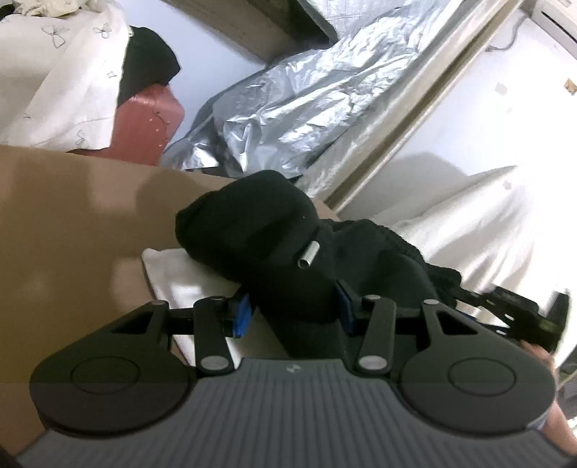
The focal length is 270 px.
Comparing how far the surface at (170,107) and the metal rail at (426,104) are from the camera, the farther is the metal rail at (426,104).
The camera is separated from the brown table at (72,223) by 18 centimeters.
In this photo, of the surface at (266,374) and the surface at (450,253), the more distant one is the surface at (450,253).
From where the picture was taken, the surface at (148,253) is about 21 centimeters away.
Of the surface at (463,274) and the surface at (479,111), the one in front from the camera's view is the surface at (463,274).
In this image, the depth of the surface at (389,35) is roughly 69 centimeters.
